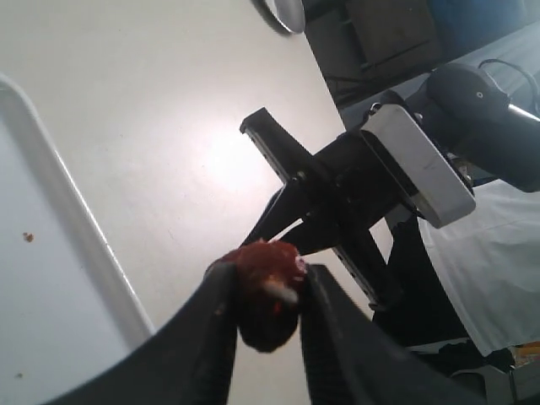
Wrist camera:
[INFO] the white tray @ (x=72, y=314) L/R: Left.
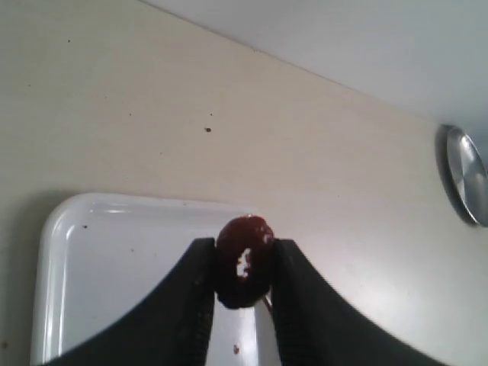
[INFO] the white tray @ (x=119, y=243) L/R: Left.
